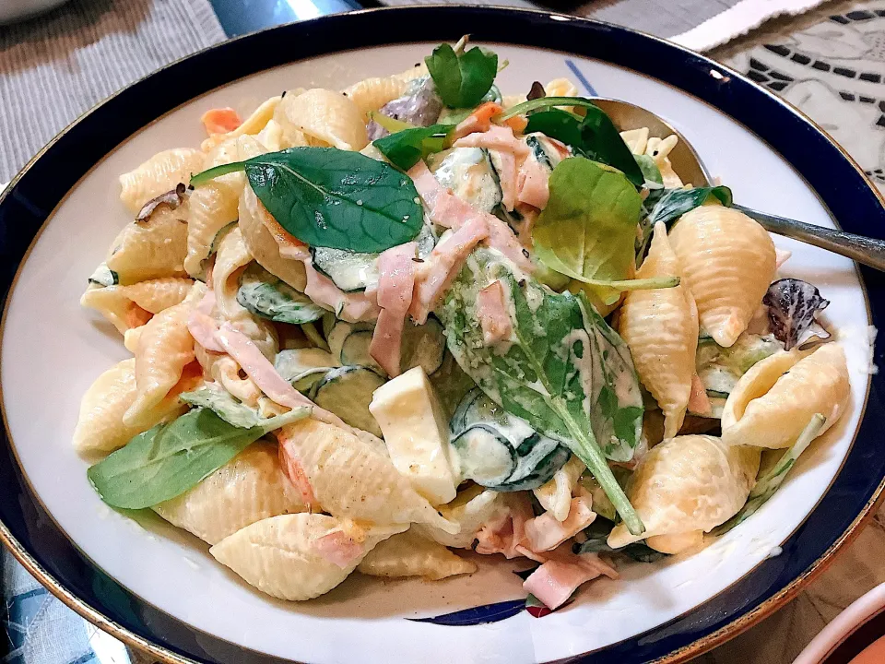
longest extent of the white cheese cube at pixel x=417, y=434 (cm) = 4
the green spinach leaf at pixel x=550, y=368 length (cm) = 9
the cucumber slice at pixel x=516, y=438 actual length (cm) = 3
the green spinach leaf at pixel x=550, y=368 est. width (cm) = 4
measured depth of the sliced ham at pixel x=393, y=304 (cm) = 25
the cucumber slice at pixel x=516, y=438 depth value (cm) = 24
